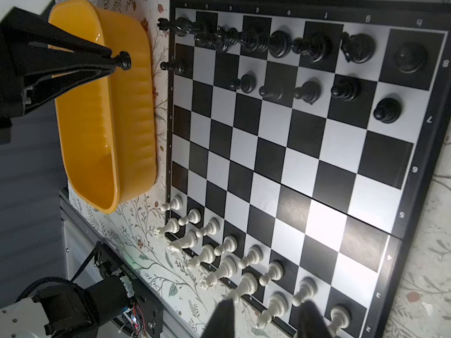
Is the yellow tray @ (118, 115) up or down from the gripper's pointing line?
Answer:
down
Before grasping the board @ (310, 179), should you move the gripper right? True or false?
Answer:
true
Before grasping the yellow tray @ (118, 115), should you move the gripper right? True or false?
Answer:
false
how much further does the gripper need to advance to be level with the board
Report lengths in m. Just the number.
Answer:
0.147
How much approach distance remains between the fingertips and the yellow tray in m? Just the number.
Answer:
0.264
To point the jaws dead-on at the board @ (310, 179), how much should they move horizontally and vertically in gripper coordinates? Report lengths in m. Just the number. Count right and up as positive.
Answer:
(0.038, -0.045)
